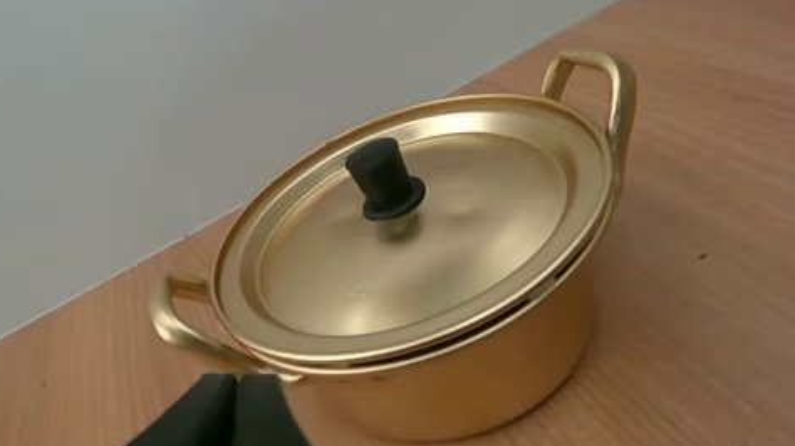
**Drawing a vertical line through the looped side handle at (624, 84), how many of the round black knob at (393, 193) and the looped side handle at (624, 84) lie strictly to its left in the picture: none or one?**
one

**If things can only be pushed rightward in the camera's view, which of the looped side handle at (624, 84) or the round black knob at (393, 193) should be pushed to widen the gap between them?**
the looped side handle

